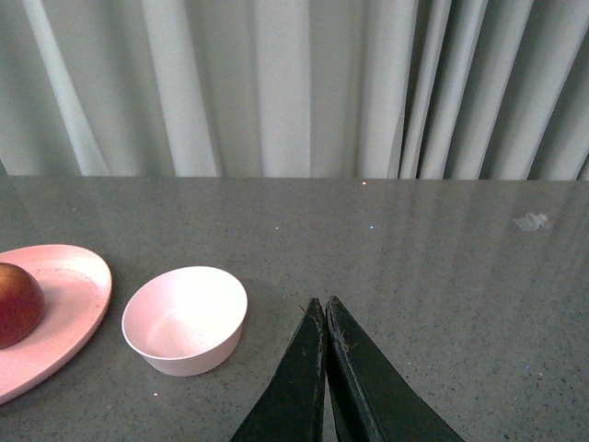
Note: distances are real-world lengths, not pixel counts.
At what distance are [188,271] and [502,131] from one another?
0.584 metres

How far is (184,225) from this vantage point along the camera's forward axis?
56.4 centimetres

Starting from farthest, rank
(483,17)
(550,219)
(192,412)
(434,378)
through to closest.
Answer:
(550,219)
(483,17)
(434,378)
(192,412)

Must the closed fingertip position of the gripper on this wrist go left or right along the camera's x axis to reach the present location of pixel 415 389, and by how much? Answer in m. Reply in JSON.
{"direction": "right", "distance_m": 0.102}

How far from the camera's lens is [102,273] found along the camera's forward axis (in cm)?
44.0

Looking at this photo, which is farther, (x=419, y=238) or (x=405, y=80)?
(x=405, y=80)

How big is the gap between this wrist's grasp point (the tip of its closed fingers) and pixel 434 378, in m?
0.297

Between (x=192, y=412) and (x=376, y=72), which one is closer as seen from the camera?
(x=192, y=412)

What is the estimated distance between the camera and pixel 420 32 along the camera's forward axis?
54.9 cm

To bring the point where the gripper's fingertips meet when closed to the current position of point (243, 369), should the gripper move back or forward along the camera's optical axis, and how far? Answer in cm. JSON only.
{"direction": "forward", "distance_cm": 25.0}

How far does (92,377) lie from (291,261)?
255 millimetres

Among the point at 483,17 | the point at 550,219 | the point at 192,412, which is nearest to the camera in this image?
the point at 192,412

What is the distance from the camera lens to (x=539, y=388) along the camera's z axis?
0.334 meters

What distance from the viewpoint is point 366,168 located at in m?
0.690

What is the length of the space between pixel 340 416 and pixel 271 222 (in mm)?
490

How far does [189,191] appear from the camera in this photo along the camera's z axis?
658 mm

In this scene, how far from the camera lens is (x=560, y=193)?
64.8cm

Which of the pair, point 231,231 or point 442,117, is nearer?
point 231,231

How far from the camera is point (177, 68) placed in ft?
1.952

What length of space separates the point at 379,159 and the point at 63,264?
1.714 ft

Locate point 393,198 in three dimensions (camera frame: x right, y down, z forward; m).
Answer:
(0.171, -0.047, 0.637)

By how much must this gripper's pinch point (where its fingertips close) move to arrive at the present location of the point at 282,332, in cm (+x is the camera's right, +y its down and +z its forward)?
(-2.1, 9.1, 28.8)

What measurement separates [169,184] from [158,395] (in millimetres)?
433

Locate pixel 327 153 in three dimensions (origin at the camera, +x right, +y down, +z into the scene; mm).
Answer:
(59, -132, 672)

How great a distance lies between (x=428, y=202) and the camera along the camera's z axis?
24.57 inches

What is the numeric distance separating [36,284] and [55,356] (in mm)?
97

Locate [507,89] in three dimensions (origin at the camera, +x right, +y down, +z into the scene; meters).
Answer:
(0.354, -0.226, 0.604)
